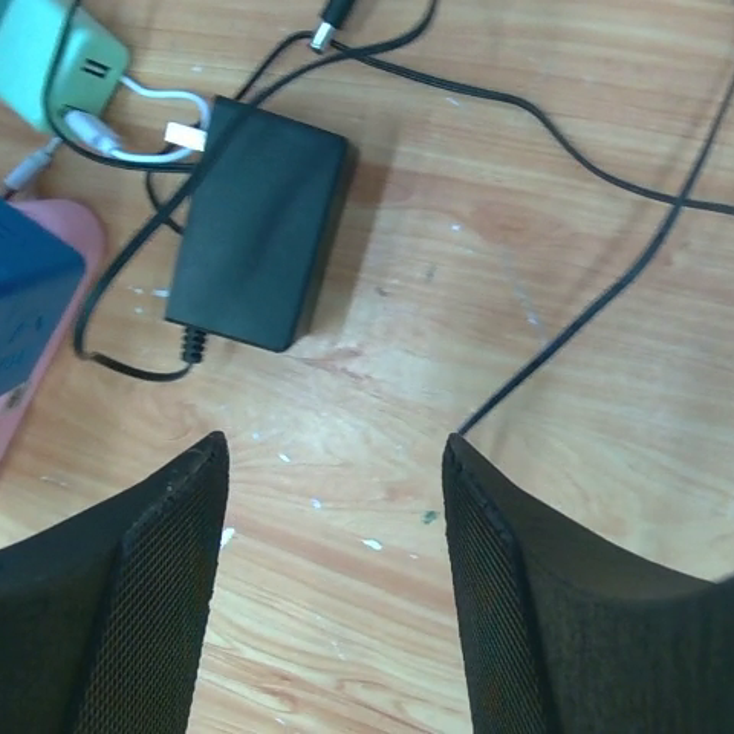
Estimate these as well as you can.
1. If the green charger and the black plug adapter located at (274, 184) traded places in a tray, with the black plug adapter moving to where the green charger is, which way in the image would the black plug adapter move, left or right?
left
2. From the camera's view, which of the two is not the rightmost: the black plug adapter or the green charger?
the green charger
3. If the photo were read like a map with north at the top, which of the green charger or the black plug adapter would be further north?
the green charger
